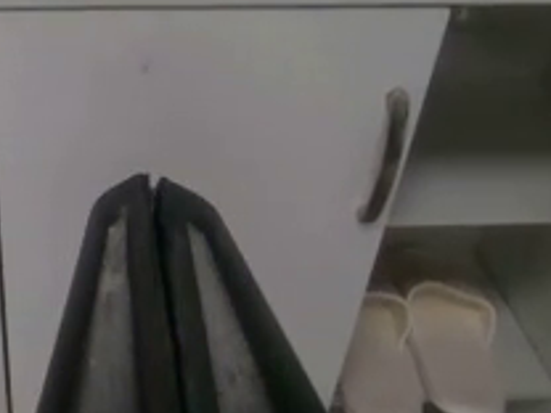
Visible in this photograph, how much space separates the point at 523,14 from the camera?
777 millimetres

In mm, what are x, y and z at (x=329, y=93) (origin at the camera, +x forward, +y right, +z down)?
(462, 25, -57)

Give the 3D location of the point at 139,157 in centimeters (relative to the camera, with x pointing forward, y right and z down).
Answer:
(45.4, -7.2, -2.6)

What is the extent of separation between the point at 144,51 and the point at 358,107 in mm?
120

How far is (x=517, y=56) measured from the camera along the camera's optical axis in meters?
0.804

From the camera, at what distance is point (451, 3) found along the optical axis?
1.469ft

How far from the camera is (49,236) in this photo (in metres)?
0.471

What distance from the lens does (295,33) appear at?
0.435 meters

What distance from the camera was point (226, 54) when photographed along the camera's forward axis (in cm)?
43.1

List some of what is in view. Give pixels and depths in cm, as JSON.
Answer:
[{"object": "white slippers", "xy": [422, 353], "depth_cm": 78.2}]

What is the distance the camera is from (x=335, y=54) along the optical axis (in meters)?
0.448

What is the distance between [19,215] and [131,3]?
13.3 centimetres

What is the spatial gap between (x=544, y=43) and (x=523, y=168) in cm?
15.2

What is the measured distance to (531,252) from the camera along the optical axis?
83.2 cm

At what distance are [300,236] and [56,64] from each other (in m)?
0.185
